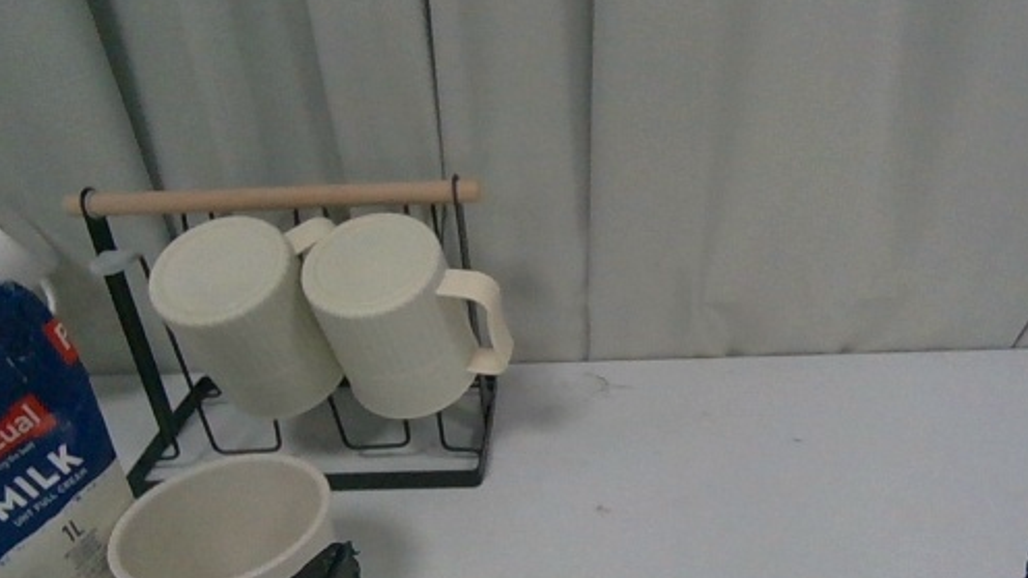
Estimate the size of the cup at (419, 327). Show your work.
True span: about 11.7 cm
Edges: (366, 216), (455, 401)
Apparent span = sqrt((455 - 366)^2 + (401 - 216)^2) = 205 px
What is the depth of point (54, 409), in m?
0.32
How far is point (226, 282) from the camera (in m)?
0.42
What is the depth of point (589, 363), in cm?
64.8
